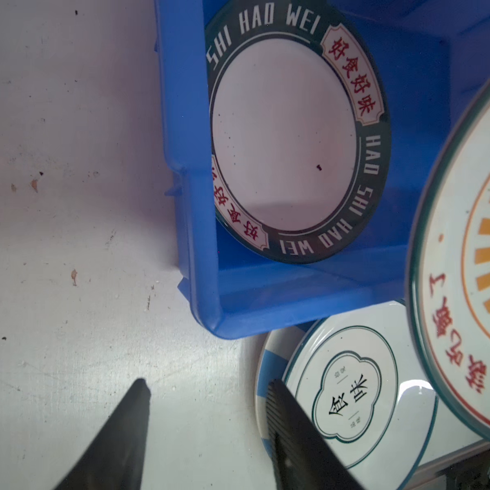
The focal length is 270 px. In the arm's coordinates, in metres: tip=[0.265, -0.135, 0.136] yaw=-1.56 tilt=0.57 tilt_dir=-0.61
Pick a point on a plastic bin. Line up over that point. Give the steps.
Plastic bin: pixel (439, 45)
Where the gripper would land: (148, 309)
Gap right in the picture ≈ 0.322 m
Gap up in the picture ≈ 0.253 m
Picture right, in the arm's axes = (cos(yaw), sin(yaw)) = (cos(-1.56), sin(-1.56)) = (0.011, -1.000)
Picture up, in the arm's axes = (-sin(yaw), cos(yaw)) = (1.000, 0.011)
Move = gap right × picture right + gap up × picture up = 0.322 × (0.011, -1.000) + 0.253 × (1.000, 0.011) = (0.257, -0.319) m
New position = tip + move = (0.265, -0.135) + (0.257, -0.319) = (0.522, -0.454) m
Distance to move = √(0.257² + (-0.319)²) = 0.410 m
Lined up already (within 0.02 m)? 0.410 ≥ 0.02, so no
